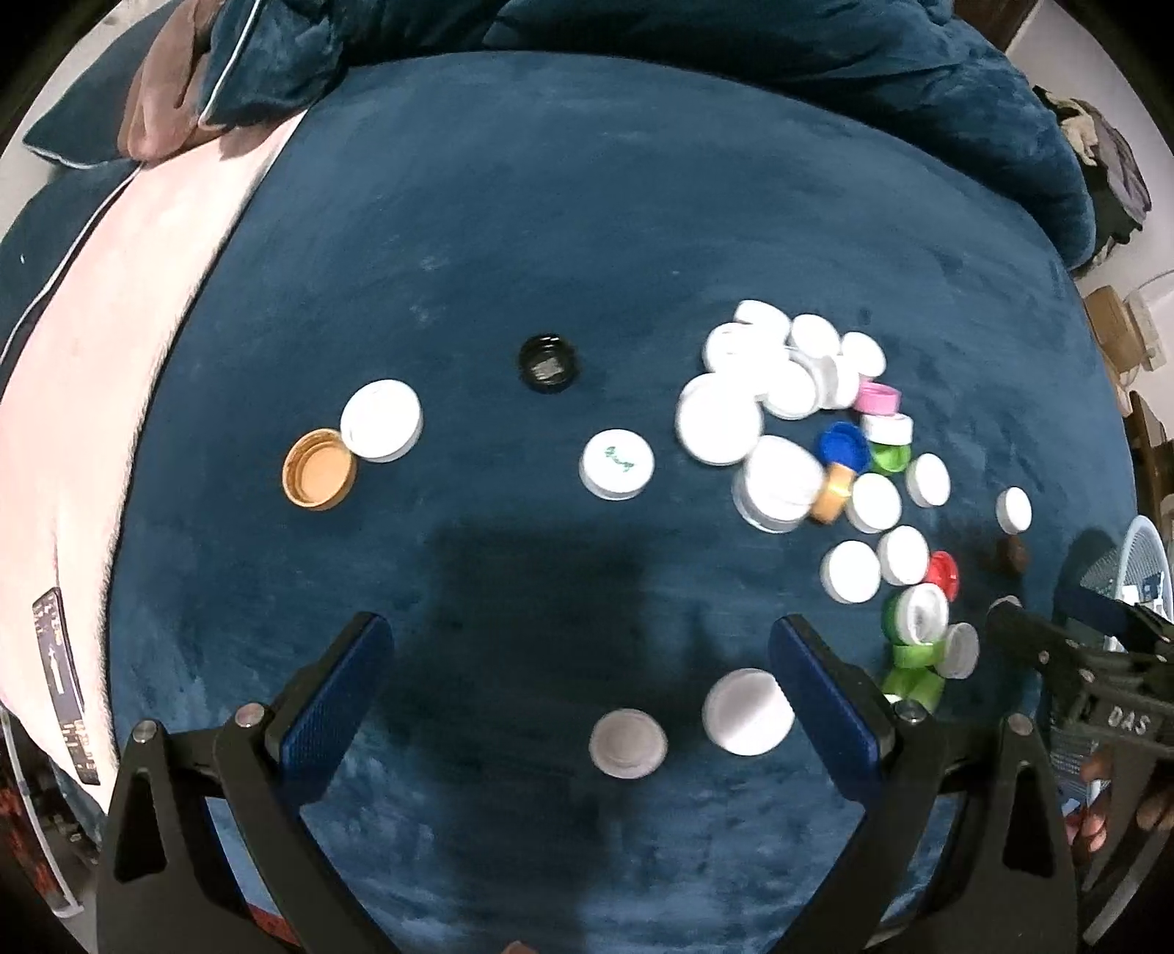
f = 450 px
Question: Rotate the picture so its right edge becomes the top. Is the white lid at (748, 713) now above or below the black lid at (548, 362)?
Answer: Above

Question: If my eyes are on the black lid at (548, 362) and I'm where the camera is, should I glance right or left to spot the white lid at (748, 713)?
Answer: Right

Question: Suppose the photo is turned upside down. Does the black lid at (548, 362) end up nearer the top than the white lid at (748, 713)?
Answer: No

